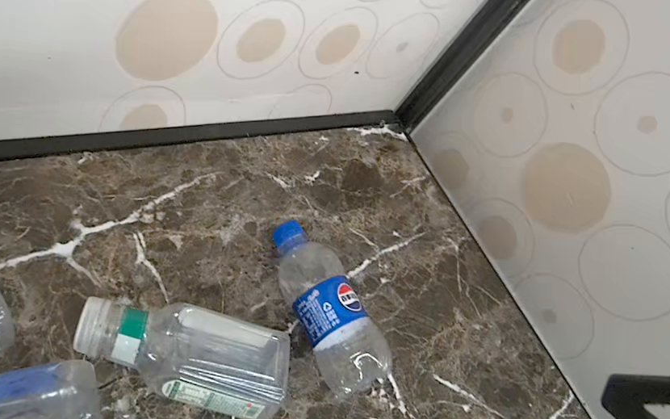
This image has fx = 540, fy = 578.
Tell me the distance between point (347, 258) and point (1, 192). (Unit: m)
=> 0.353 meters
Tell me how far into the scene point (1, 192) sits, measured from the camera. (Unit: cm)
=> 42.7 centimeters
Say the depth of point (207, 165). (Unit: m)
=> 0.569 meters
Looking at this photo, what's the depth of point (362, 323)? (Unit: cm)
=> 48.9 centimeters
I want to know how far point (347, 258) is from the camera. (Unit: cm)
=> 60.3 centimeters
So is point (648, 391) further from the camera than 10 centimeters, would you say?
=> yes
